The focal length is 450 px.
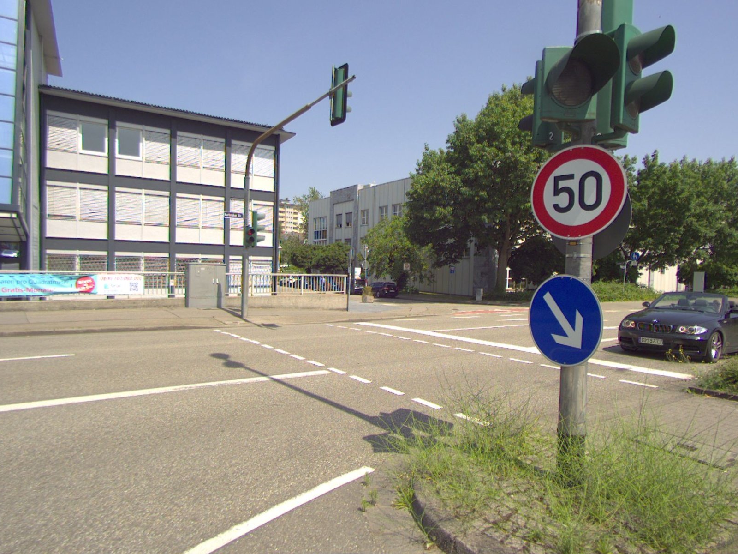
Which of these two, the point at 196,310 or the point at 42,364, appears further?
the point at 196,310

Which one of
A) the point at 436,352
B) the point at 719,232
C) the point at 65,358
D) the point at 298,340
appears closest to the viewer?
the point at 65,358

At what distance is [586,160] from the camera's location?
2.96 metres

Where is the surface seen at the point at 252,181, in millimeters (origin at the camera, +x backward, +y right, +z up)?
(-29392, -7581, 5952)

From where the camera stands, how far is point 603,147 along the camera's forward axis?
10.1 ft

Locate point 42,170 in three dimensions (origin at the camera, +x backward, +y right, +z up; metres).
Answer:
(-23.38, -17.20, 5.40)

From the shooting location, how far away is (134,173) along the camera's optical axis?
25.8 m

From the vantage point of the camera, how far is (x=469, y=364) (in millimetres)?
7915

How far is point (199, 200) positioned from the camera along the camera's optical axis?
91.2ft

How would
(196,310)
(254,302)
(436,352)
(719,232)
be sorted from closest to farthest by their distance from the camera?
(436,352) < (196,310) < (254,302) < (719,232)

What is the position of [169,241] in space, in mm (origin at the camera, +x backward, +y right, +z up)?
(-26811, -11953, 2032)

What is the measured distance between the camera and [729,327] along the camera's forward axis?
9.80 meters

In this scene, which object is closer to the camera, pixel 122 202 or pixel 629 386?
pixel 629 386

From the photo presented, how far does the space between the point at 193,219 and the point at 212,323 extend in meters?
16.5

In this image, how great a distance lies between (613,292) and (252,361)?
32676 millimetres

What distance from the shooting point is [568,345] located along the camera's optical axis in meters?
3.04

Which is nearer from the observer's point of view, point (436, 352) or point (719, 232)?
point (436, 352)

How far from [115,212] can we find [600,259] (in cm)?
2750

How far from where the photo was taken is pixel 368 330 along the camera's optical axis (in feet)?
39.8

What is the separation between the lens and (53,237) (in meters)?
23.8

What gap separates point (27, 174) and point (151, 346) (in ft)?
56.9

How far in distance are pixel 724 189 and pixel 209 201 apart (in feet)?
170

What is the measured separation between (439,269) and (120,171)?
33947 mm
